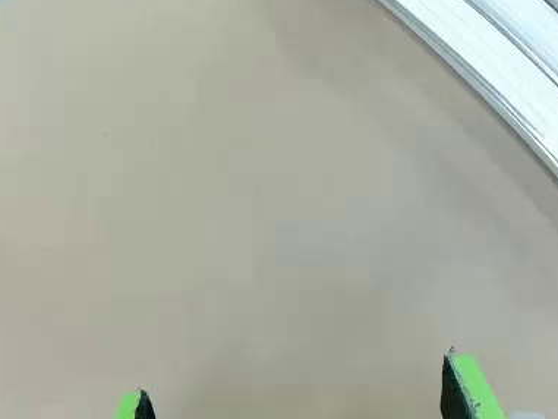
Operator: How far does the camera sit from the spot at (554,35) (millimeters)?
Robot: Roughly 239 mm.
Operator: How far does the camera sit from the spot at (328,60) (millimeters)?
Robot: Roughly 259 mm.
Operator: How far does the camera sit from the spot at (416,38) (millimeters)?
Robot: Roughly 254 mm.
